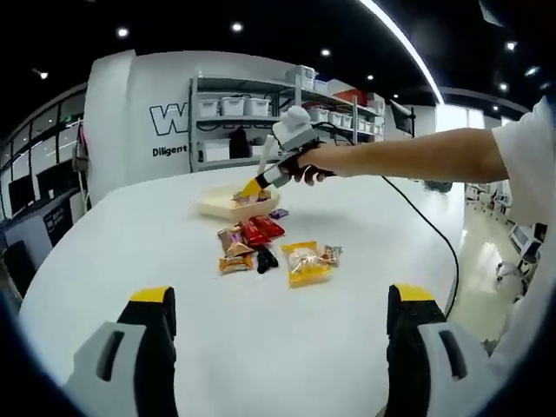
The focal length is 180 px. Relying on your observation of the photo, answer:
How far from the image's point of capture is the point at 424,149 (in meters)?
0.205

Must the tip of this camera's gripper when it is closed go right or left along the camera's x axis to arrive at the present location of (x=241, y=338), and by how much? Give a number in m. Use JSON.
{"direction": "left", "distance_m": 0.033}

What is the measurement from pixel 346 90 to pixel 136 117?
13.526ft

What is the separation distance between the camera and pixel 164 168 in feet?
7.256

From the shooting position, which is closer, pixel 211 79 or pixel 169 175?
pixel 211 79

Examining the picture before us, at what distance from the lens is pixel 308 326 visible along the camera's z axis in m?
0.144

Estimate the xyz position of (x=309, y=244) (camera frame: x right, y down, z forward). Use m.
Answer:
(0.040, 0.052, 0.258)

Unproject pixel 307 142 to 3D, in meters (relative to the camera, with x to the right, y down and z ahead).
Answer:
(0.046, -0.118, 0.314)

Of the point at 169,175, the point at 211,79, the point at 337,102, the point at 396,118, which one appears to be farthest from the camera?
the point at 337,102

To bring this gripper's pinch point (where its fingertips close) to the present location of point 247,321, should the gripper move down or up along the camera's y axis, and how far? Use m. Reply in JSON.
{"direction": "down", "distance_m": 0.057}

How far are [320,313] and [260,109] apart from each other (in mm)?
2507

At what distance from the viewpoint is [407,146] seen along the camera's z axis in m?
0.225

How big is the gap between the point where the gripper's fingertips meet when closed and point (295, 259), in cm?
10.4

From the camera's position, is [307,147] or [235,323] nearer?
[235,323]

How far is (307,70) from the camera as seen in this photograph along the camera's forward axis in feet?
7.560

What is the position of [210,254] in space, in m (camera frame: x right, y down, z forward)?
(-0.105, 0.069, 0.252)

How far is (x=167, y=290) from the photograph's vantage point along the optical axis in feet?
0.293

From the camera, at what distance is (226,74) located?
7.315 ft

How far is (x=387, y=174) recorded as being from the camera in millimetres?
263

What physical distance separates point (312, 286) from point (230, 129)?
289.9cm

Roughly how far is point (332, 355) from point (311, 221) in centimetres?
27.2

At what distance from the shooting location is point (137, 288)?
163 millimetres

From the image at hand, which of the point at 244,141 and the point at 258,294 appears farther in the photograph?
the point at 244,141

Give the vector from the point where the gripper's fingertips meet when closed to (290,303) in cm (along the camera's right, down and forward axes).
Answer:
(1.2, 4.8, 4.8)

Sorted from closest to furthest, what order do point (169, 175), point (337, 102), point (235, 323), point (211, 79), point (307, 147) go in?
point (235, 323)
point (307, 147)
point (211, 79)
point (169, 175)
point (337, 102)

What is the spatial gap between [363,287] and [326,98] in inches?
133.74

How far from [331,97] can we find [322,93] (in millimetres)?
233
